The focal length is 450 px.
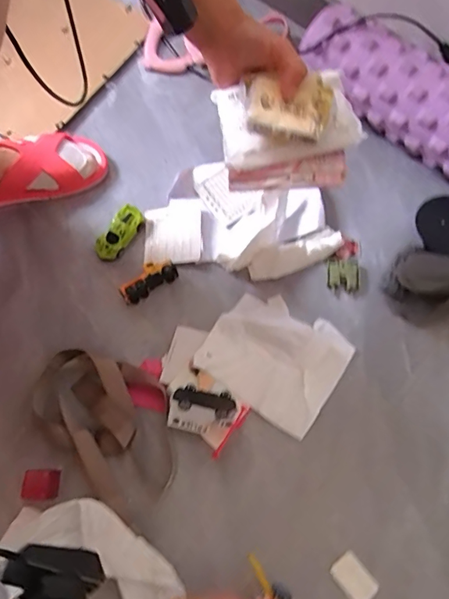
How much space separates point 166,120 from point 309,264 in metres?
0.31

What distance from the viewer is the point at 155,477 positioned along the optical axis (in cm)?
53.2

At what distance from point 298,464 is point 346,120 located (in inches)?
14.73

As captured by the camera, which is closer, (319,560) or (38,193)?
(319,560)

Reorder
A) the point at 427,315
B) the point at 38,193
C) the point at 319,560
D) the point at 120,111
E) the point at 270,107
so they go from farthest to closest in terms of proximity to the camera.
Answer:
the point at 120,111, the point at 38,193, the point at 427,315, the point at 319,560, the point at 270,107

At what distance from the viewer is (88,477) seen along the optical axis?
1.700ft

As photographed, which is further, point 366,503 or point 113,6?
point 113,6

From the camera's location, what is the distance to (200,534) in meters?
0.51

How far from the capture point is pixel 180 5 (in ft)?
1.21

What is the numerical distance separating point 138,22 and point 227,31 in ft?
1.26

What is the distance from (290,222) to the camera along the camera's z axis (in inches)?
24.47

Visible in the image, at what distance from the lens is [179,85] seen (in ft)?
2.26

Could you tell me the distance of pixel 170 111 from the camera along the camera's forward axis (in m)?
0.68

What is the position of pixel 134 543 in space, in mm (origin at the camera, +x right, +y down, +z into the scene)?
(-96, 258, 481)

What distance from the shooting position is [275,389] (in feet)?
1.78

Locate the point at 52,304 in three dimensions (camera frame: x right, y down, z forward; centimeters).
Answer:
(-22.7, 0.7, 59.9)

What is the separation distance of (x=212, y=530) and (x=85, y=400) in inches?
8.43

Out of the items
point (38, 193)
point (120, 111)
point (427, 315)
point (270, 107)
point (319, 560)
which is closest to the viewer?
point (270, 107)

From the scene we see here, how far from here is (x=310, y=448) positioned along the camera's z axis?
1.724ft

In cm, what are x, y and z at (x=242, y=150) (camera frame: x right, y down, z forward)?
(1.8, -14.3, 43.6)

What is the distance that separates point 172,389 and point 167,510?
0.14 metres

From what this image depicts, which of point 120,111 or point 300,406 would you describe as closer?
point 300,406

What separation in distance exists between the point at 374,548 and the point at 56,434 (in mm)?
375
